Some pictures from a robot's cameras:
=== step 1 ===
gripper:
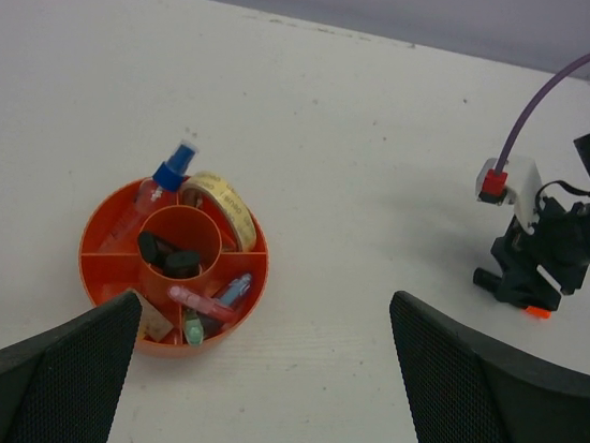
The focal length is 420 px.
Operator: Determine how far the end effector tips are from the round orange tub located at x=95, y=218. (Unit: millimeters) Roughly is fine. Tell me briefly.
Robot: approx 237 mm
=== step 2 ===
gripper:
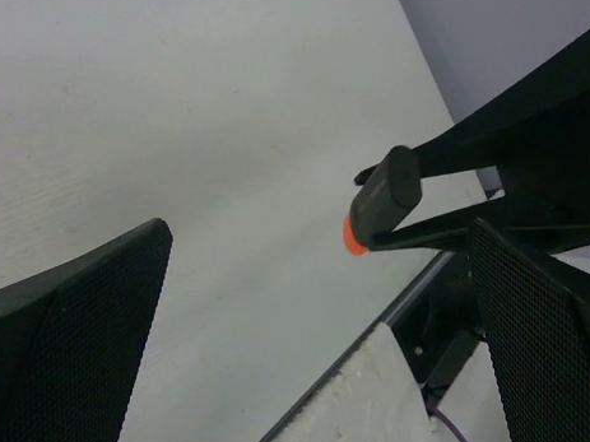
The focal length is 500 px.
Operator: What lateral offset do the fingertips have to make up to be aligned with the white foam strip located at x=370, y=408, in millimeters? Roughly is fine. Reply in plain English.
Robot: Roughly 38 mm right for the white foam strip located at x=370, y=408.
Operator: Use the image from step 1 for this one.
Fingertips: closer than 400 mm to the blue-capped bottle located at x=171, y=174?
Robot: Yep
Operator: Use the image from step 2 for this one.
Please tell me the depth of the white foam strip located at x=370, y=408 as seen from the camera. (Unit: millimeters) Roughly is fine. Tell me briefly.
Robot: 476 mm, roughly.
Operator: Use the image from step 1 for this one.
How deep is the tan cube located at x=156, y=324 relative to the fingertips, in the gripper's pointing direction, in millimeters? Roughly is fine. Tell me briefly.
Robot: 111 mm more.
